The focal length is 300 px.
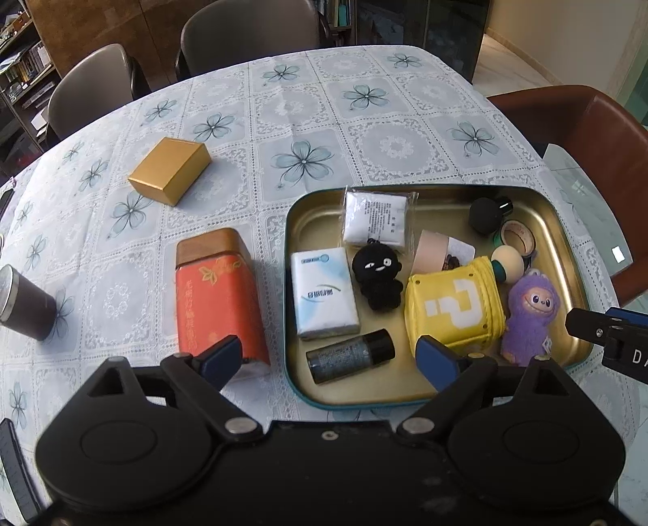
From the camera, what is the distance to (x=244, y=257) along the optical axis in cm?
25.5

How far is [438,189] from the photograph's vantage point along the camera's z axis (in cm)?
30.3

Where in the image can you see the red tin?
(219, 291)

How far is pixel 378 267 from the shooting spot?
256 millimetres

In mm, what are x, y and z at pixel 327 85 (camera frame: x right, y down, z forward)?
(-6, -313, 454)

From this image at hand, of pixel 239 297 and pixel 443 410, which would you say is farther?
pixel 239 297

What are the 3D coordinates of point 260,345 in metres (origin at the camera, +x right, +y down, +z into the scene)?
(-0.054, 0.061, 0.227)

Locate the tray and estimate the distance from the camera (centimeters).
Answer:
[557,229], 27.5 centimeters

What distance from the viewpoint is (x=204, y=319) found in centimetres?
21.4

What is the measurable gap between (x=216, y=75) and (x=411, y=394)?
0.663 meters

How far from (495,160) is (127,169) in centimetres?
56.8

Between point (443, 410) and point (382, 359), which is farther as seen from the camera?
point (382, 359)

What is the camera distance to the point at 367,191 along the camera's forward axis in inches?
11.43

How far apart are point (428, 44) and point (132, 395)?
2105mm

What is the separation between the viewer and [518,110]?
0.560m

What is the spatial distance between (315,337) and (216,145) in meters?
0.319

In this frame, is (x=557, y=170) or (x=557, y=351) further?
(x=557, y=170)

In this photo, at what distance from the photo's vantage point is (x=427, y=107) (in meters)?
0.417

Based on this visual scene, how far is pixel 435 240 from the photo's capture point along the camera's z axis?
25.2 cm
